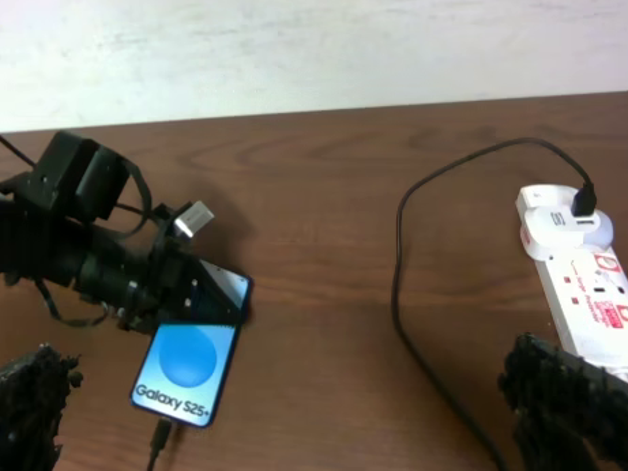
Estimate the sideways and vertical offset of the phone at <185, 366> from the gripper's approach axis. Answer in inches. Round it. left by 3 / down by 9
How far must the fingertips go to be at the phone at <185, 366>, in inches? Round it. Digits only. 14
